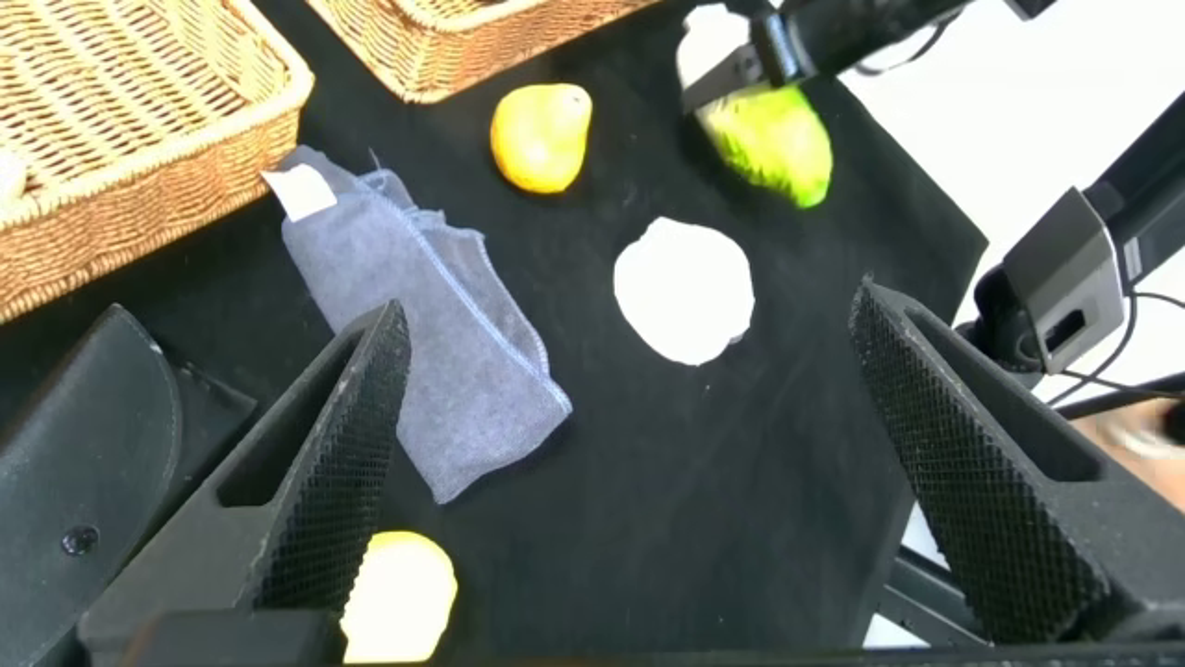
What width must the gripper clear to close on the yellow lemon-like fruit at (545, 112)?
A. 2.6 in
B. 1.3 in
A. 2.6 in

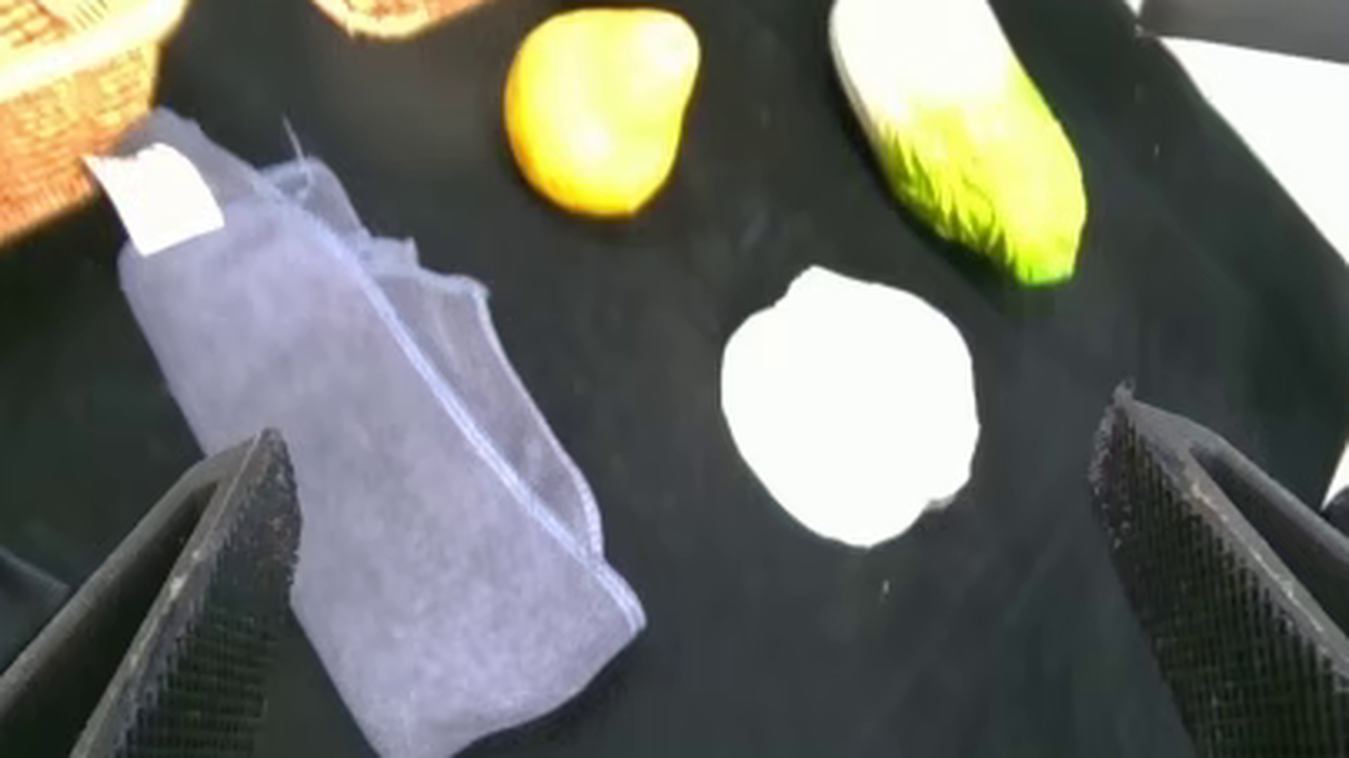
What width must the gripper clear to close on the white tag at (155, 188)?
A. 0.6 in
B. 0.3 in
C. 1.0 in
C. 1.0 in

